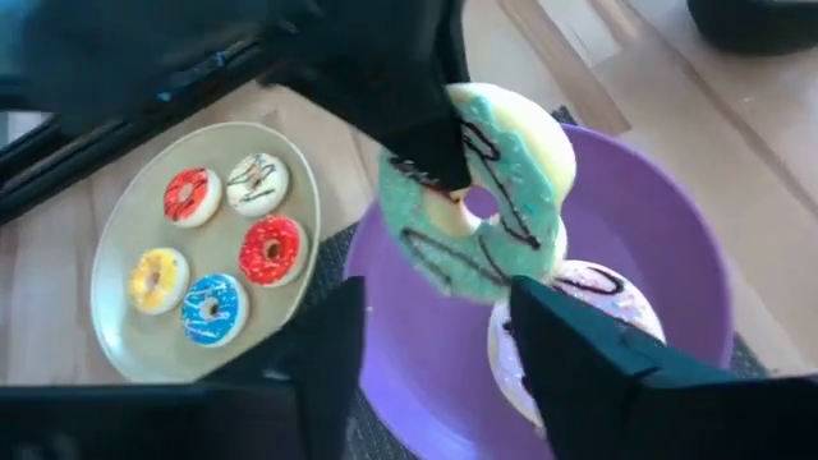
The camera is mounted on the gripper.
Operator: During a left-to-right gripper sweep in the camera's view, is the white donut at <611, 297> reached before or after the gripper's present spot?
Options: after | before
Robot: after
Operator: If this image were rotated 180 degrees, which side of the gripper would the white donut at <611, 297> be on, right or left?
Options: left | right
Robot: left
